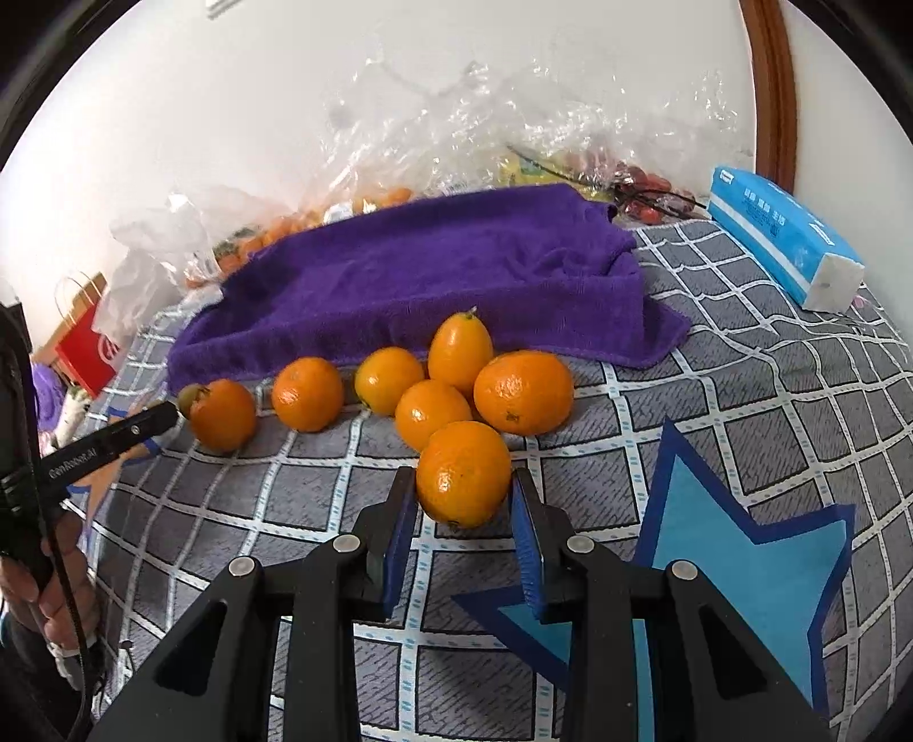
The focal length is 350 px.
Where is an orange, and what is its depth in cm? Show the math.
Pixel: (464, 464)
Edge pixels: (419, 462), (508, 483)
Size in the image = √((508 − 419)² + (483 − 462)²) = 91 px
Physical size ≈ 2.9 cm
Depth = focal length × physical size ÷ size in the image = 350 × 2.9 ÷ 91 = 11.2 cm
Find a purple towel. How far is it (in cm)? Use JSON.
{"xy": [540, 282], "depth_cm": 16.8}
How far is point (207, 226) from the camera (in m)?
0.318
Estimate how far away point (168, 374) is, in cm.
22.1
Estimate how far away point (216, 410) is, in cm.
16.1
